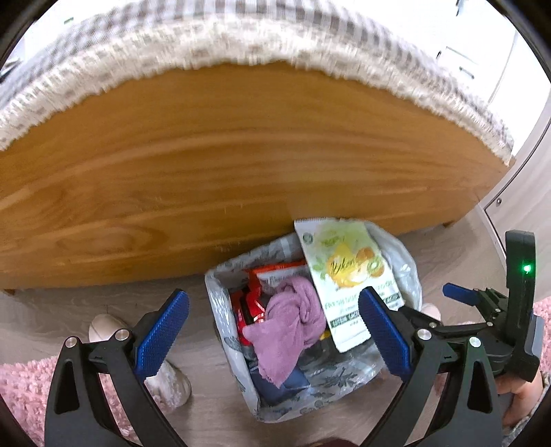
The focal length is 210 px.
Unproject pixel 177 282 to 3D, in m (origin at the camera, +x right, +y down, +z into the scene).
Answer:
(-0.201, 0.108, 0.406)

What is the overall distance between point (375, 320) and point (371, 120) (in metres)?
0.16

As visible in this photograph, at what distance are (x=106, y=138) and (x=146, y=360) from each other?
14.6 centimetres

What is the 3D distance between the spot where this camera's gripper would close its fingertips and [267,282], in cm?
15.6

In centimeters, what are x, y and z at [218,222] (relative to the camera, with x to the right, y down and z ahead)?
(-6.3, -0.9, 24.1)

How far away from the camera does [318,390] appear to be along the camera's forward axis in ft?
0.64

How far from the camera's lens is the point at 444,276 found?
519 mm

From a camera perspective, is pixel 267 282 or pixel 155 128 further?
pixel 267 282

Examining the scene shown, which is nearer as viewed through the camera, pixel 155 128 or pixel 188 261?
pixel 155 128

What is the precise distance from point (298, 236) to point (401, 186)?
0.17m

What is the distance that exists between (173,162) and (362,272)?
0.26 meters

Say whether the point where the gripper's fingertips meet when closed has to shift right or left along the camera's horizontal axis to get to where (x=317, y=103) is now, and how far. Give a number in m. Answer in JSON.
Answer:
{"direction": "right", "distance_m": 0.034}

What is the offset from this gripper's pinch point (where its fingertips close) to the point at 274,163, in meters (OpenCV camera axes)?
(0.002, -0.095, 0.053)

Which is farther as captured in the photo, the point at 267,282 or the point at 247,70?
the point at 267,282

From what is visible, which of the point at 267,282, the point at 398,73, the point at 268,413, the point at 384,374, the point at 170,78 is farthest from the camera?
the point at 384,374

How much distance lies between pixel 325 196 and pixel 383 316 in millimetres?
184

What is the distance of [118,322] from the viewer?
1.073 feet

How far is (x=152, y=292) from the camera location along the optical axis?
38.6 centimetres

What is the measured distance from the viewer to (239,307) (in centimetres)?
28.0

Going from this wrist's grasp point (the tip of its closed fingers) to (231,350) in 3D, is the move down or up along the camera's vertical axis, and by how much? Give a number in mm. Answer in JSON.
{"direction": "down", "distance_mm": 96}

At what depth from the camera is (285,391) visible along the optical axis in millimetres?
210

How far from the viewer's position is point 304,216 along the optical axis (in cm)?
27.6

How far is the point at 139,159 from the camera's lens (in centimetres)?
13.6

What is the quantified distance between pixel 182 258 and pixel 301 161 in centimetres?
21.8

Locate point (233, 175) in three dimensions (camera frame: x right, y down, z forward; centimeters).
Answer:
(-3.5, -5.0, 18.4)

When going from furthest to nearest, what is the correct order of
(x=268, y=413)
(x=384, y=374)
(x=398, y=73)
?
(x=384, y=374), (x=268, y=413), (x=398, y=73)

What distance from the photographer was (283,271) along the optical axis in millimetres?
284
